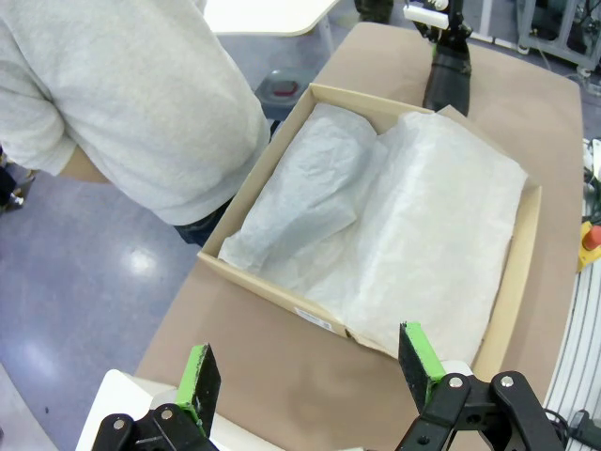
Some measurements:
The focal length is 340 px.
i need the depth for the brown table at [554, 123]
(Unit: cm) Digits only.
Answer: 54.2
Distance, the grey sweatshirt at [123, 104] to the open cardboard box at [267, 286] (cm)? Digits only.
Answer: 32.1
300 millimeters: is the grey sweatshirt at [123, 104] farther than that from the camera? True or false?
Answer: True.
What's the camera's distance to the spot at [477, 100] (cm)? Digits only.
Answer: 60.0
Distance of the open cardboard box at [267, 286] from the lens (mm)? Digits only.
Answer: 391
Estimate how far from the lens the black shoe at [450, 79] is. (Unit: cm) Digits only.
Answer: 54.8
